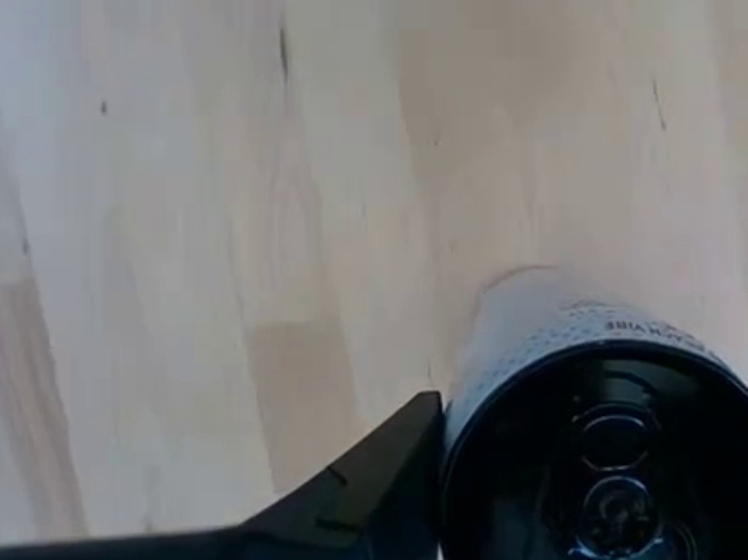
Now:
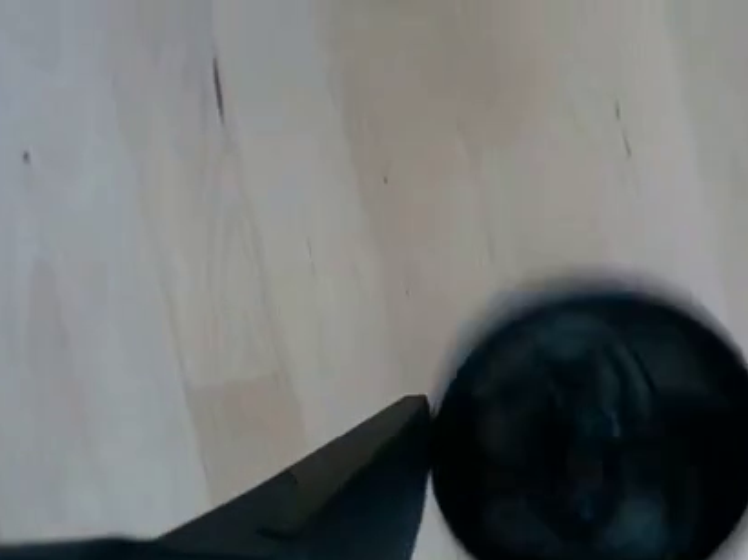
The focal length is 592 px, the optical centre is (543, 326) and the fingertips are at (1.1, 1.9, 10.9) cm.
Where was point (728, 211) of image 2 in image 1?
out of view
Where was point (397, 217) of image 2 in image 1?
[443, 179]
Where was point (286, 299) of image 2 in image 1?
[338, 251]
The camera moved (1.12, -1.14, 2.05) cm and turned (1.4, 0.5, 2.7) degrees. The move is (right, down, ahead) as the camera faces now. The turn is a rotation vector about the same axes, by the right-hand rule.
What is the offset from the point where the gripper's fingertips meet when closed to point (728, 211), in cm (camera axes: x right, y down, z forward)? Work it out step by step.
Same point in image 1: out of view, so can't triangulate
Estimated depth ≈ 24.8 cm
Right of the camera = (x − centre x) × depth / focal length = (728 − 543) × 24.8 / 592 = 7.8 cm
Down from the camera = (y − centre y) × depth / focal length = (211 − 326) × 24.8 / 592 = -4.8 cm
From the fingertips = (right, down, depth) − fingertips = (7.8, -4.8, 24.8) − (1.1, 1.9, 10.9) = (6.7, -6.7, 13.9) cm
Is that point where the fingertips would close? no
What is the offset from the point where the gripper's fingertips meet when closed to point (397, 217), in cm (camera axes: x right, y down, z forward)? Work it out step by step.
Same point in image 1: (443, 179)
Lens distortion: small
Without the rotation = (443, 179) rotated by (-1.4, -0.5, -2.7) degrees = (432, 199)
Shift in x = 432 − 397 = 35 px
Pixels from centre = 432 − 543 = -111 px
Depth = (focal length × move right − pixels from centre × move ahead) / shift = (592 × 1.12 − (-111) × 2.05) / 35 = (663.04 − (-227.55)) / 35 = 890.59 / 35 = 25.4 cm
Right of the camera = (x − centre x) × depth / focal length = (397 − 543) × 25.4 / 592 = -6.3 cm
Down from the camera = (y − centre y) × depth / focal length = (217 − 326) × 25.4 / 592 = -4.7 cm
From the fingertips = (right, down, depth) − fingertips = (-6.3, -4.7, 25.4) − (1.1, 1.9, 10.9) = (-7.4, -6.6, 14.5) cm
Is that point where the fingertips would close? no
